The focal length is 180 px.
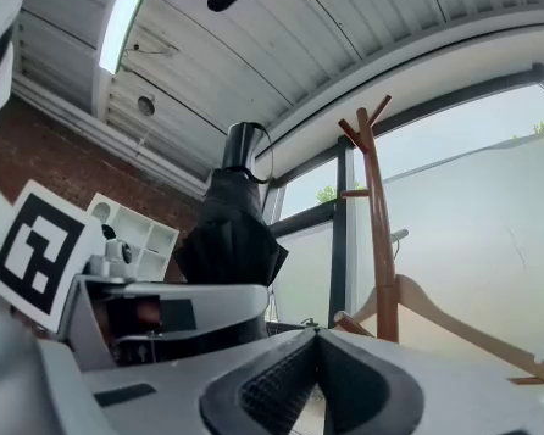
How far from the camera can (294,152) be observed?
5.691ft

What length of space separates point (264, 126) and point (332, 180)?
3.224ft

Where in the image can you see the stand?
(378, 226)

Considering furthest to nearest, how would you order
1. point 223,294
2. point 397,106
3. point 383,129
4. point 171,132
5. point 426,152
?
point 171,132, point 383,129, point 397,106, point 426,152, point 223,294

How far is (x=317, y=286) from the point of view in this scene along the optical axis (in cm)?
114.0

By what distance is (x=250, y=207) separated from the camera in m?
0.159

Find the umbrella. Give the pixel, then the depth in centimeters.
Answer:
[231, 226], 14.1 centimeters

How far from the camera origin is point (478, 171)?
55.0 cm

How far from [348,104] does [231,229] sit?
1.460 m

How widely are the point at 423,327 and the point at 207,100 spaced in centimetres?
240.3

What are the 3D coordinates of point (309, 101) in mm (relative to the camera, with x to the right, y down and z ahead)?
(262, -950, 1376)

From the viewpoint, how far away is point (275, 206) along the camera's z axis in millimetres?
1985

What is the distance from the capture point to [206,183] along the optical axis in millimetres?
2462

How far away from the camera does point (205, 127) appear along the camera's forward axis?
2029 mm

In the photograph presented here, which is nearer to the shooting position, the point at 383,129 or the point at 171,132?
the point at 383,129

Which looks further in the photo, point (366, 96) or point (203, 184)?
point (203, 184)

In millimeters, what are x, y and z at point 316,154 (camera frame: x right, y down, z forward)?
(402, -609, 1683)

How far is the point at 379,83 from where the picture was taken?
97.1 cm

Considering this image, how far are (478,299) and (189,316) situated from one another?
91.4cm
